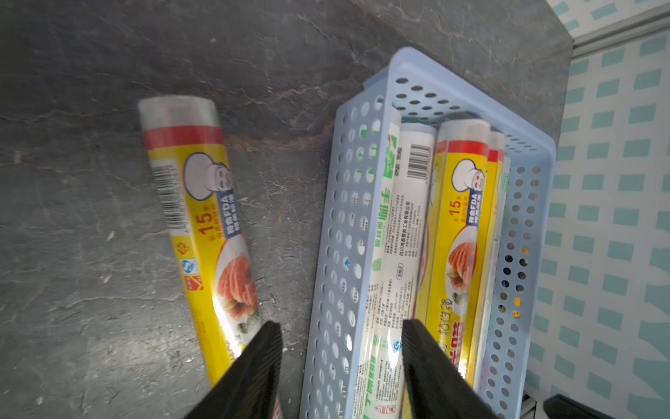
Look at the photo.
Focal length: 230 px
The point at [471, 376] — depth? 0.223 metres.
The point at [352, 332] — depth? 0.153 metres.
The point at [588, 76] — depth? 0.502 metres.
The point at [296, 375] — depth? 0.214 metres.
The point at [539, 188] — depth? 0.278 metres.
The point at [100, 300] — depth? 0.143 metres.
